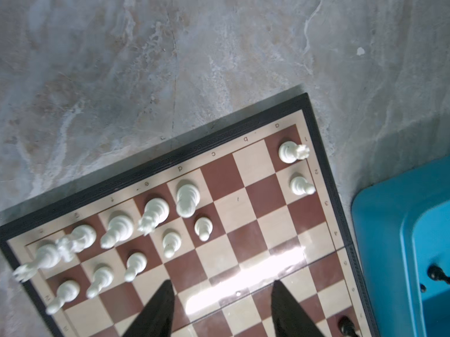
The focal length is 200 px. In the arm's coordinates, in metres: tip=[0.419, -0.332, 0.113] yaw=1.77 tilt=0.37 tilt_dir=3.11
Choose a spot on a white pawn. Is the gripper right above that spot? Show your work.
White pawn: pixel (69, 289)
Going straight down, the gripper lands at: (212, 228)
Gap right in the image ≈ -0.120 m
Gap up in the image ≈ -0.044 m
Image right, in the arm's axes = (cos(yaw), sin(yaw)) = (cos(1.77), sin(1.77)) = (-0.198, 0.980)
Image up, in the arm's axes = (-sin(yaw), cos(yaw)) = (-0.980, -0.198)
Move = gap right × image right + gap up × image up = -0.120 × (-0.198, 0.980) + (-0.044) × (-0.980, -0.198) = (0.067, -0.109) m
New position = tip + move = (0.419, -0.332) + (0.067, -0.109) = (0.486, -0.441) m
Length of the move = √(0.067² + (-0.109)²) = 0.128 m
Lined up (within 0.02 m)? 0.128 ≥ 0.02, so no
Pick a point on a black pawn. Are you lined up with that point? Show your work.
Black pawn: pixel (434, 273)
Going straight down, the gripper lands at: (212, 228)
Gap right in the image ≈ 0.254 m
Gap up in the image ≈ -0.065 m
Image right, in the arm's axes = (cos(yaw), sin(yaw)) = (cos(1.77), sin(1.77)) = (-0.198, 0.980)
Image up, in the arm's axes = (-sin(yaw), cos(yaw)) = (-0.980, -0.198)
Move = gap right × image right + gap up × image up = 0.254 × (-0.198, 0.980) + (-0.065) × (-0.980, -0.198) = (0.013, 0.262) m
New position = tip + move = (0.419, -0.332) + (0.013, 0.262) = (0.432, -0.070) m
Length of the move = √(0.013² + 0.262²) = 0.262 m
Lined up (within 0.02 m)? 0.262 ≥ 0.02, so no
